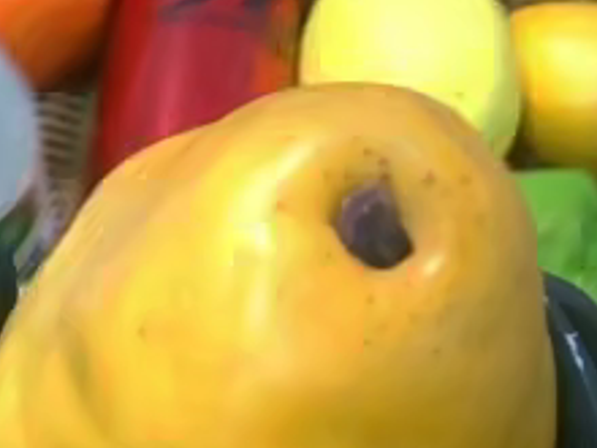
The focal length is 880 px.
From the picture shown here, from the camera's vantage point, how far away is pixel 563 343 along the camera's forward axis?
114 millimetres

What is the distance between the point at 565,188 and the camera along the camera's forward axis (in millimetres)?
245

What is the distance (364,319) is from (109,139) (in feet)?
0.567

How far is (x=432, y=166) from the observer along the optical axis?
0.087m

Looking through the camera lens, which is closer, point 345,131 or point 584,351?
point 345,131

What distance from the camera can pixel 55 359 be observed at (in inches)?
3.42

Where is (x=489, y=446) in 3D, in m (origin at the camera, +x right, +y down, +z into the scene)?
(0.019, 0.023, 0.090)

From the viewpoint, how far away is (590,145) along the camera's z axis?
0.921 feet

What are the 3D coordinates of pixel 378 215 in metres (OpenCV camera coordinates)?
(0.007, -0.001, 0.083)

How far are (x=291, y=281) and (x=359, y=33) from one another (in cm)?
19.1

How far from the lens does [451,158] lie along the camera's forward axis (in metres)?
0.089

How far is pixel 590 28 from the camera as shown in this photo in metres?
0.283

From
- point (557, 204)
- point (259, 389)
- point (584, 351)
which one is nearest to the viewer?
point (259, 389)

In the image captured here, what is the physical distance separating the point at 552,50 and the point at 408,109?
204 mm

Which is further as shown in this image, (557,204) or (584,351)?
(557,204)

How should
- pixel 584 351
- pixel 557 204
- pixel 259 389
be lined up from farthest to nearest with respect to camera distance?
pixel 557 204
pixel 584 351
pixel 259 389

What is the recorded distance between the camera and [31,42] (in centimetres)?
24.9

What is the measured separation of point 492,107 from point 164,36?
0.301 feet

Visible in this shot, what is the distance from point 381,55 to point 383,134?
0.171m

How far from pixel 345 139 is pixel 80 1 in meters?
0.189

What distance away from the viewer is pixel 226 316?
7.7cm

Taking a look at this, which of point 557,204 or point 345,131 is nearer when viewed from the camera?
point 345,131

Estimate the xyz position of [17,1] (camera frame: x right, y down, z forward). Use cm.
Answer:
(-7.7, -6.0, 24.1)
